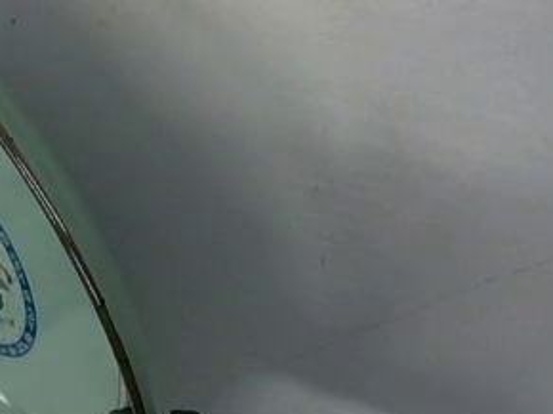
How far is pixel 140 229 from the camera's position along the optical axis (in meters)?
0.165

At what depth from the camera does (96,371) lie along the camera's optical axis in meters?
0.164

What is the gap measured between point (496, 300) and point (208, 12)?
7.5 cm

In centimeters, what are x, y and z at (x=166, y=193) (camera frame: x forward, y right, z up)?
(15.9, -2.3, 0.3)

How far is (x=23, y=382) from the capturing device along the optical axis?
182 mm

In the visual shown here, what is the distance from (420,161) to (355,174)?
1.2cm

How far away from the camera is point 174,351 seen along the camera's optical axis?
17.1cm

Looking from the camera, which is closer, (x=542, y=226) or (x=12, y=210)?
(x=542, y=226)

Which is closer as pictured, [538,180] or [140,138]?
[538,180]

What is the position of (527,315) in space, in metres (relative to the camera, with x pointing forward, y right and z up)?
(0.142, 0.045, -0.020)

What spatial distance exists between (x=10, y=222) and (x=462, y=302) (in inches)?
3.78

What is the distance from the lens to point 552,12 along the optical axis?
0.128 metres

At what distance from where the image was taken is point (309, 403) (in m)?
0.163

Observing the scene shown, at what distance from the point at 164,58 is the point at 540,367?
9.2 centimetres

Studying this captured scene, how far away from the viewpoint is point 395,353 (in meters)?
0.153

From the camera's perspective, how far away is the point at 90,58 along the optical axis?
157mm

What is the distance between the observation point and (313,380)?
161mm

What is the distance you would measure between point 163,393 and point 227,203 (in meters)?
0.053

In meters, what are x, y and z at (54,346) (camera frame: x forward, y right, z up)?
(0.170, -0.052, -0.033)

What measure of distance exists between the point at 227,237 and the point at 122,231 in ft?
0.083

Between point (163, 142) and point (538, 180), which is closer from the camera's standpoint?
point (538, 180)
